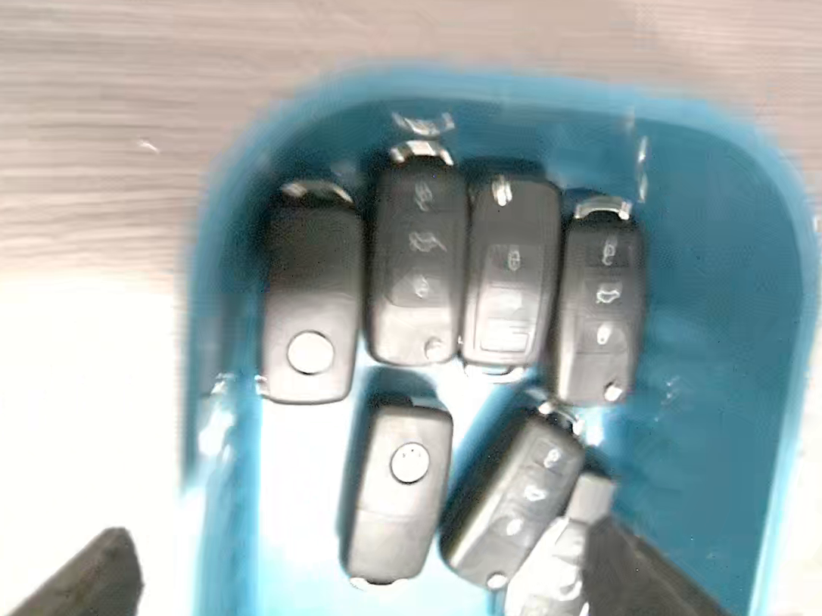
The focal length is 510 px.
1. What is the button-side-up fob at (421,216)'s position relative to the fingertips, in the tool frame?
Go 21 mm to the right, 31 mm up and 86 mm forward.
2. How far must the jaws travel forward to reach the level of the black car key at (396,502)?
59 mm.
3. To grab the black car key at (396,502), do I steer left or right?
Right for the black car key at (396,502).
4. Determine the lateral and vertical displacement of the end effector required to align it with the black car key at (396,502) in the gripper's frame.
To center the black car key at (396,502) on the tool axis, the gripper moves 15 mm to the right and 56 mm down.
